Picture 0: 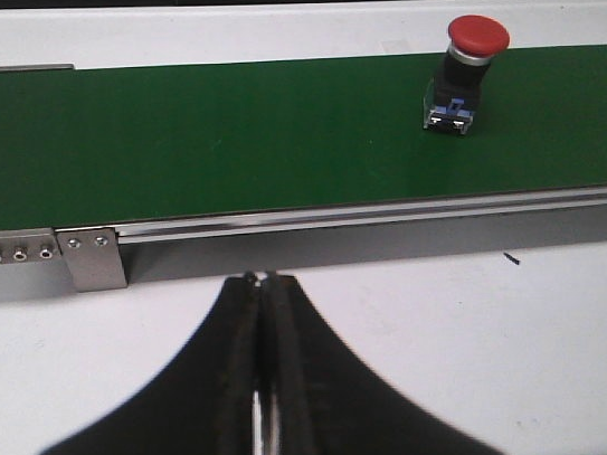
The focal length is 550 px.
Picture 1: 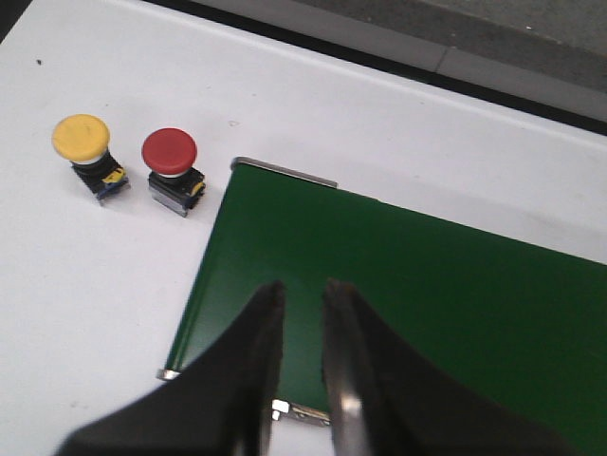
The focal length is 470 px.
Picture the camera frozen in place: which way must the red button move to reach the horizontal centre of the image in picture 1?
right
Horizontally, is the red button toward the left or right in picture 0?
right
